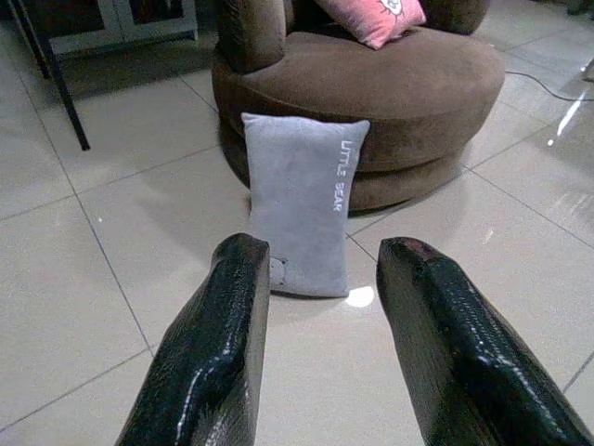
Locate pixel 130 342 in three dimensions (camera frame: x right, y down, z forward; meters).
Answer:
(-0.340, 0.250, 0.776)

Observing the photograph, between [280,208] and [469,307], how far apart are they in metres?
0.74

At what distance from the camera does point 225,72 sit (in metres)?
0.94

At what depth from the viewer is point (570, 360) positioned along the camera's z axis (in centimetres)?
81.4

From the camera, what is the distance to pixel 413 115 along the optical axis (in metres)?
0.84

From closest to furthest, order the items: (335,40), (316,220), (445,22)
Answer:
(316,220)
(335,40)
(445,22)

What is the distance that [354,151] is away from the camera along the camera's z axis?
797 millimetres

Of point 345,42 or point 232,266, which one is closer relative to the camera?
point 232,266

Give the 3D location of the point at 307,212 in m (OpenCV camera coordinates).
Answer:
(0.024, -0.016, 0.791)

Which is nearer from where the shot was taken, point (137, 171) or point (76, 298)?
point (76, 298)

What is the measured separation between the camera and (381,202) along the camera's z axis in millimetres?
1022

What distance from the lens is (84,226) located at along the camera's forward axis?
986 millimetres

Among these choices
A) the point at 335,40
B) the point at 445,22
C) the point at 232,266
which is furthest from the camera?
the point at 445,22

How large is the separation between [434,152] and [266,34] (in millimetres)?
487

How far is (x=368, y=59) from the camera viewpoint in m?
0.87

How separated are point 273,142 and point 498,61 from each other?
2.199 ft

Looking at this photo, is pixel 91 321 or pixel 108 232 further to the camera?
pixel 108 232

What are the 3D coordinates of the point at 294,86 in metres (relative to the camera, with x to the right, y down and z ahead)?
(-0.003, -0.295, 0.836)

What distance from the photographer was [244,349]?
0.06 metres

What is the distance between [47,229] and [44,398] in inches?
17.51

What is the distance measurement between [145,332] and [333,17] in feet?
2.81

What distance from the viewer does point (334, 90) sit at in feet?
2.69
